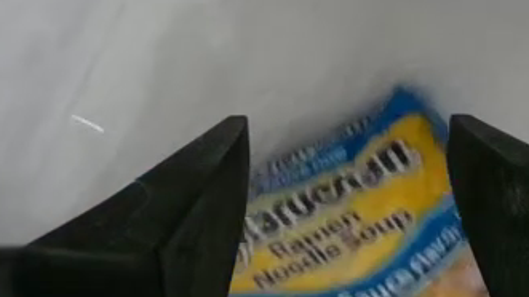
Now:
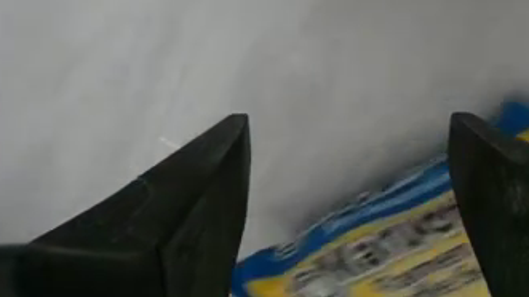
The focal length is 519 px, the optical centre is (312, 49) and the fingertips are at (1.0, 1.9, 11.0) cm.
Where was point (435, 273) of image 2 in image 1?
[324, 240]
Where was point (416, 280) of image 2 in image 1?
[307, 246]
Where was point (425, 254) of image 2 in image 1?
[314, 223]
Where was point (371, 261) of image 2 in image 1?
[270, 230]
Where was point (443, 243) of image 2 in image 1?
[327, 214]
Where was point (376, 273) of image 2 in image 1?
[274, 241]
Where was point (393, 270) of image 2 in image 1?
[288, 238]
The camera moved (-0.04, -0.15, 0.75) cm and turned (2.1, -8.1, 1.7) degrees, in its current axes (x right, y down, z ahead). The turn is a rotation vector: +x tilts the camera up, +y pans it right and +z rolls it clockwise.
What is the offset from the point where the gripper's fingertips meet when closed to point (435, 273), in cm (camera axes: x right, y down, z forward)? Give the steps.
Match in image 1: (324, 240)
Lens distortion: too large to triangulate
Estimated depth: about 17.6 cm
Right of the camera = (x - centre x) * depth / focal length = (435 - 312) * 17.6 / 519 = 4.2 cm
Down from the camera = (y - centre y) * depth / focal length = (273 - 49) * 17.6 / 519 = 7.6 cm
From the fingertips = (right, down, depth) - fingertips = (4.2, 7.6, 17.6) - (1.0, 1.9, 11.0) = (3.2, 5.7, 6.6) cm
Between the fingers? no
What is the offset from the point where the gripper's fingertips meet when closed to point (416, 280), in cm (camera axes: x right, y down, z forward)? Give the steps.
Match in image 1: (307, 246)
Lens distortion: too large to triangulate
Estimated depth: about 17.8 cm
Right of the camera = (x - centre x) * depth / focal length = (416 - 312) * 17.8 / 519 = 3.6 cm
Down from the camera = (y - centre y) * depth / focal length = (280 - 49) * 17.8 / 519 = 7.9 cm
From the fingertips = (right, down, depth) - fingertips = (3.6, 7.9, 17.8) - (1.0, 1.9, 11.0) = (2.6, 6.0, 6.8) cm
Between the fingers? no
